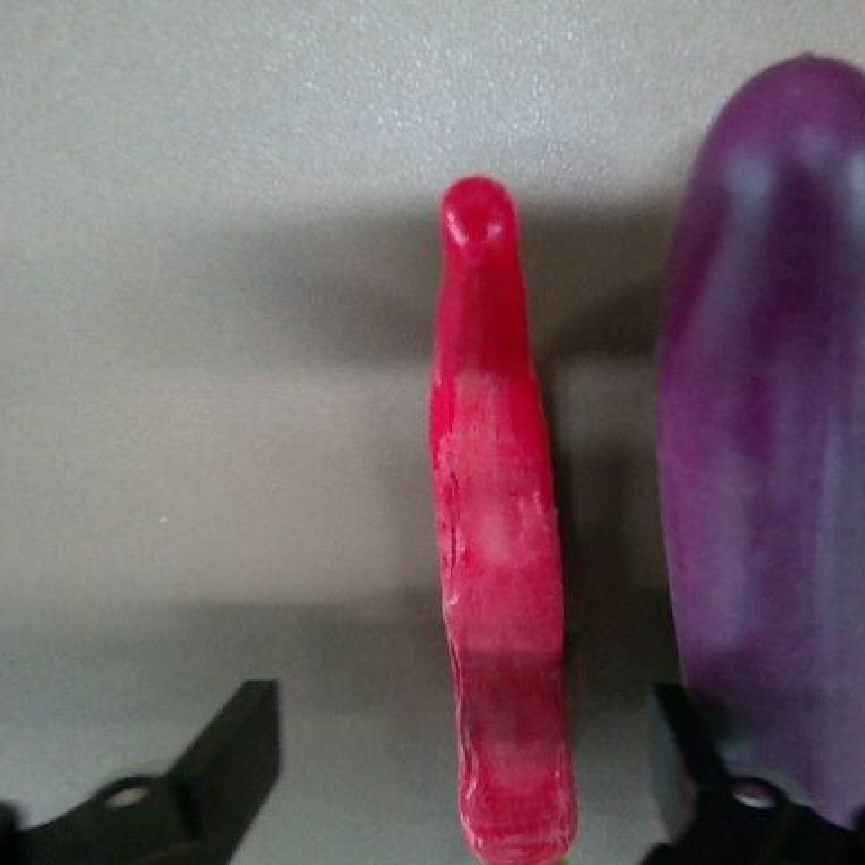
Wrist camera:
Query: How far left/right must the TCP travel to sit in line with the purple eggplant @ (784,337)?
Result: 5.1cm to the right.
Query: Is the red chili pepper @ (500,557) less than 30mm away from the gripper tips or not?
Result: No.
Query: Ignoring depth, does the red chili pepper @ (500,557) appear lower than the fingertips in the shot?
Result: No.
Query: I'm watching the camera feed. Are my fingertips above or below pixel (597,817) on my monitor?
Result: Above.
